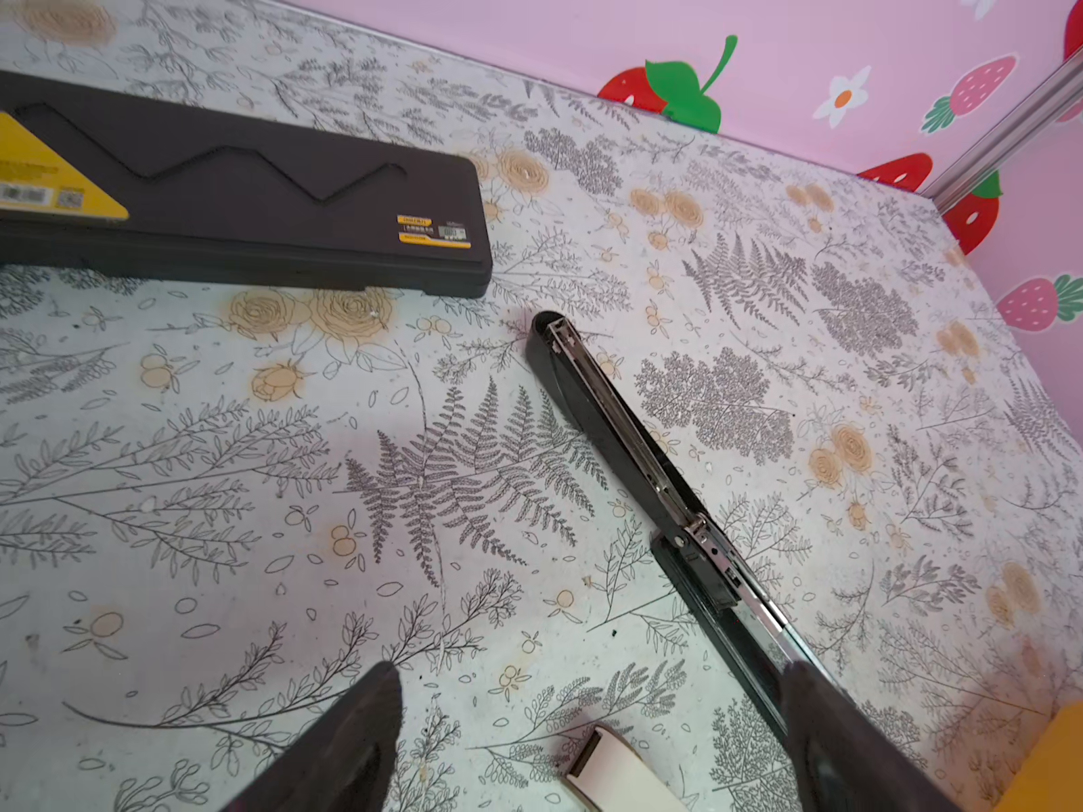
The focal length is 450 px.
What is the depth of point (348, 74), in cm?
32.0
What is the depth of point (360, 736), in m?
0.076
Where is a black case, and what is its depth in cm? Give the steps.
Location: (256, 201)
Edge pixels: (221, 281), (231, 114)
Span in the image = sqrt((231 - 221)^2 + (281 - 114)^2) = 167 px
Real span ≈ 9.0 cm
Depth = focal length * real span / span in the image = 450 * 9.0 / 167 = 24.3 cm
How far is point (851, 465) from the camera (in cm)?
35.6
